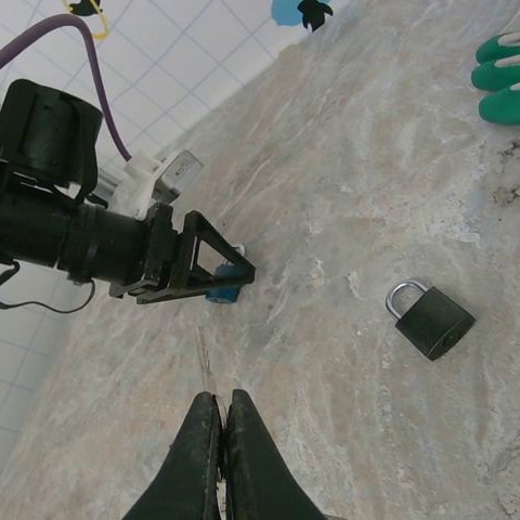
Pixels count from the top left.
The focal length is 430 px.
**Question:** Cropping slivers off the image's lower edge, which object is lost sooner, the green glove or the black padlock?
**Answer:** the black padlock

**Question:** When the black padlock is pulled away from the green glove, which side of the black padlock goes last, right or left?
**Answer:** right

**Question:** Is the green glove's pixel column index in the image higher than the black padlock's?
**Answer:** yes

